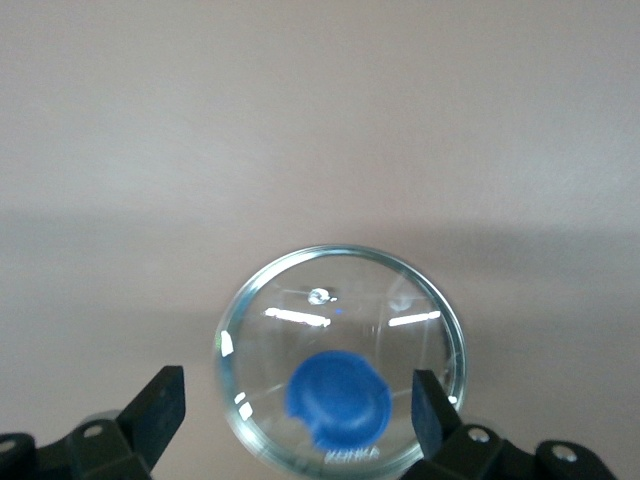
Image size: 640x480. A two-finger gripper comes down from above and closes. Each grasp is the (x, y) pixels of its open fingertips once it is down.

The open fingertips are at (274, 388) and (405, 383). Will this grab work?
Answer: Yes

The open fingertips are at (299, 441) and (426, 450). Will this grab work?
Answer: No

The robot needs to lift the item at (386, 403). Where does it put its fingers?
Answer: [[275, 380], [404, 384]]

